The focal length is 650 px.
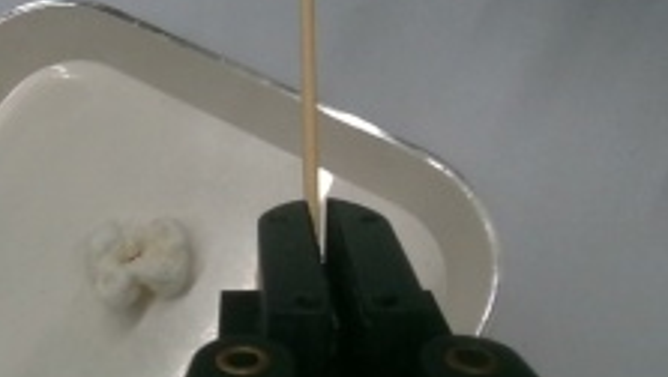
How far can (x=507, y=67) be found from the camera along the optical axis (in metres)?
0.193

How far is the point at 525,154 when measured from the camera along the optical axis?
18.2 centimetres

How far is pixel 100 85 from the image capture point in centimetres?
18.1

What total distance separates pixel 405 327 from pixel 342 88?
120 mm

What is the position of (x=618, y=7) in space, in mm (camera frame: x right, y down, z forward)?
(82, -52, 204)

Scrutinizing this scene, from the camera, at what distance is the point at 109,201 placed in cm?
16.6

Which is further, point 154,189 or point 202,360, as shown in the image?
point 154,189

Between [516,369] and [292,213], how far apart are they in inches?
1.65

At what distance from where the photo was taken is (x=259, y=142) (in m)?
0.175

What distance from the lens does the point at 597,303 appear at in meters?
0.165

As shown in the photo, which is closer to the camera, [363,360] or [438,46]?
[363,360]

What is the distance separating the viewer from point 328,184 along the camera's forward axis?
17.2 cm

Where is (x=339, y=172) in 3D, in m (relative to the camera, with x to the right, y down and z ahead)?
(0.001, -0.004, 0.171)

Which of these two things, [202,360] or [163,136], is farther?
[163,136]

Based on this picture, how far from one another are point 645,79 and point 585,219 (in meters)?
0.048

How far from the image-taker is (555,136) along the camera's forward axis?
184 mm

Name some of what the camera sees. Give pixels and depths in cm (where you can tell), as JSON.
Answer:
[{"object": "skewer", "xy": [310, 52]}, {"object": "tray", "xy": [64, 25], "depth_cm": 17.5}]

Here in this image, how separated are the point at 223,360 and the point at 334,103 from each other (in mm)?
124
